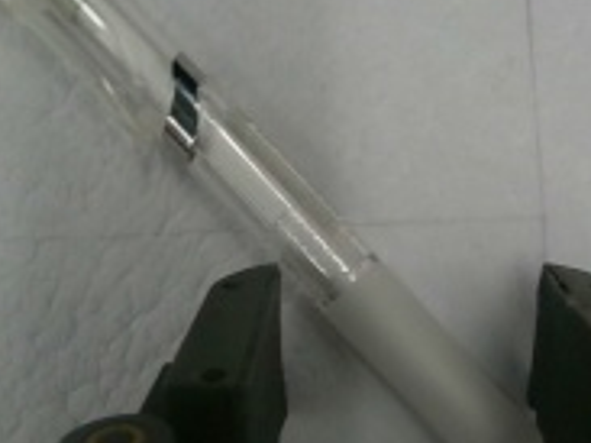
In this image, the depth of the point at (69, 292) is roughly 114 mm.
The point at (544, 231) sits 109 mm from the camera.
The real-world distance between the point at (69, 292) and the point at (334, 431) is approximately 47 mm.
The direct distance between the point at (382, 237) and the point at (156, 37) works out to 49 mm.
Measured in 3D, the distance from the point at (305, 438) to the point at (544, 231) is 50 mm.
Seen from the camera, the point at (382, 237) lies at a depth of 111 mm.
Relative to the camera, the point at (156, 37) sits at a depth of 119 mm.
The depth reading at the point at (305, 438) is 107 mm.
